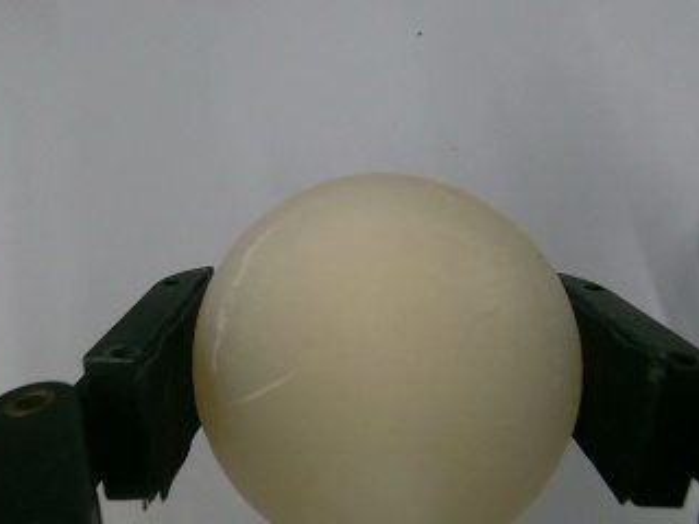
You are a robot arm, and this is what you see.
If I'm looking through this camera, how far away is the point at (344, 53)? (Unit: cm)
17.0
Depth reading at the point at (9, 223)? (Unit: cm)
15.8
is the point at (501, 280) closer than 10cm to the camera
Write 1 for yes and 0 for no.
1
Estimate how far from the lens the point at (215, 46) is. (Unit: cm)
17.2
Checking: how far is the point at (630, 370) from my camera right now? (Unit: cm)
6.7
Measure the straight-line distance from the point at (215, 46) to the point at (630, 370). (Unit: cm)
16.7
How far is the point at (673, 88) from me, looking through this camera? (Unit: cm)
16.3
